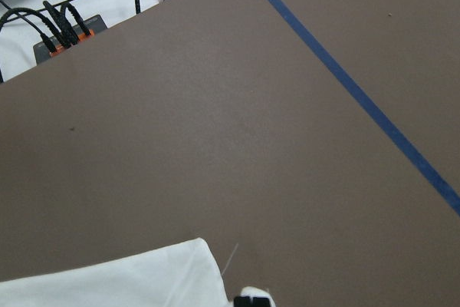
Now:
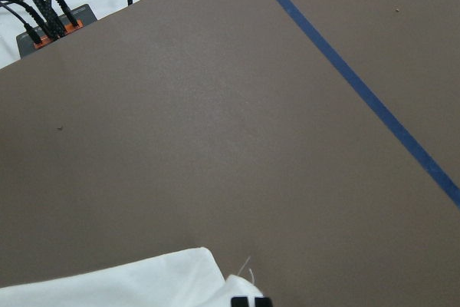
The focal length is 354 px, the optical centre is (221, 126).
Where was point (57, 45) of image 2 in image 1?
[70, 53]
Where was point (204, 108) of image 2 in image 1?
[205, 109]
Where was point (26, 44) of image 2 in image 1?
[42, 53]
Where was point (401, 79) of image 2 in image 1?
[393, 80]
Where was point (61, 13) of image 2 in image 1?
[75, 23]
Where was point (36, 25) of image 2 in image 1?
[51, 35]
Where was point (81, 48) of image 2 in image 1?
[92, 55]
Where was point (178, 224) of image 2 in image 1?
[179, 217]
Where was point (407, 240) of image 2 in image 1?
[397, 233]
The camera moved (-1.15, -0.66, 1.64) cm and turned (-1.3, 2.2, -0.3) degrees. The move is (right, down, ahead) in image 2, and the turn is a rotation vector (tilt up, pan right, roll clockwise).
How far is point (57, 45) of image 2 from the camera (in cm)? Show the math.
Match in image 1: (70, 53)
Lens distortion: small
Without the rotation = (70, 53) rotated by (1.3, -2.2, 0.3) degrees = (53, 42)
Shift in x = 53 - 57 = -4 px, too small to triangulate
Depth ≈ 30.7 cm
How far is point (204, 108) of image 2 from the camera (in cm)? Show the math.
Match in image 1: (205, 109)
Lens distortion: small
Without the rotation = (205, 109) rotated by (1.3, -2.2, 0.3) degrees = (191, 101)
Shift in x = 191 - 204 = -13 px
Pixels from centre = 191 - 221 = -30 px
Depth = (focal length · move right - pixels from centre · move ahead) / shift = (354 · (-1.15) - (-30) · 1.64) / (-13) = (-407.1 - (-49.2)) / (-13) = -357.9 / (-13) = 27.5 cm
